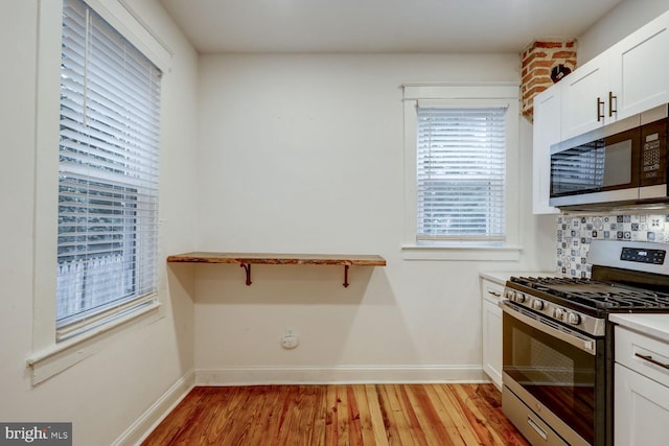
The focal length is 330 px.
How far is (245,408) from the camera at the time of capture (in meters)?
2.24

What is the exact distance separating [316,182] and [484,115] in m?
1.46

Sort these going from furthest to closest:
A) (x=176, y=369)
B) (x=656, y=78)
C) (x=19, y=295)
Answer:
1. (x=176, y=369)
2. (x=656, y=78)
3. (x=19, y=295)

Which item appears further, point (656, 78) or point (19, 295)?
point (656, 78)

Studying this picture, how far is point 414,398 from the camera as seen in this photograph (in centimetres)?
238

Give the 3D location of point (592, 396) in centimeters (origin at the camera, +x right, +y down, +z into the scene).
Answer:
(112, 75, 143)

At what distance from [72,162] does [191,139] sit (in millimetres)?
1204

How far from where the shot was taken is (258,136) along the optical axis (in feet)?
8.71

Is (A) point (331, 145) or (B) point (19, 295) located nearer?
(B) point (19, 295)

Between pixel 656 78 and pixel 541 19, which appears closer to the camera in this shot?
pixel 656 78

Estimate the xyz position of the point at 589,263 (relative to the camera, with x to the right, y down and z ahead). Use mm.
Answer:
(1720, 275, 2223)

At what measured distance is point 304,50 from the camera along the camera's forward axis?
2.61m

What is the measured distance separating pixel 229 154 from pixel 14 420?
6.47ft

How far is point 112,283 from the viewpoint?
5.59 feet

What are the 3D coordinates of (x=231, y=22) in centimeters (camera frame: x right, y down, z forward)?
(-71, -138, 226)

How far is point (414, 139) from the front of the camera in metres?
2.63

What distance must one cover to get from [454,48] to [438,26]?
1.15 ft

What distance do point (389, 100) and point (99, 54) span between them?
1.90 meters

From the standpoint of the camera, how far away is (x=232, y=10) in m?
2.15

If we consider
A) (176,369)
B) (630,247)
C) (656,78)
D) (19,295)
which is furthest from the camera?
(176,369)

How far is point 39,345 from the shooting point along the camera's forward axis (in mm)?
1243

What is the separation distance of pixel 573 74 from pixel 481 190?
943 mm

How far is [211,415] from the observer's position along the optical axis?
7.11ft
